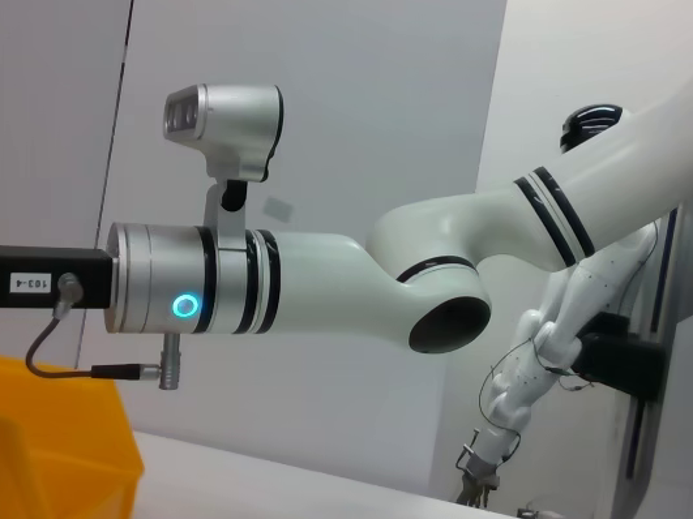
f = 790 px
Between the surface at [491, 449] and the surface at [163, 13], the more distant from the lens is the surface at [491, 449].
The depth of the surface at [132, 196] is 866 millimetres.
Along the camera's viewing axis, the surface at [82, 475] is 548 millimetres out.
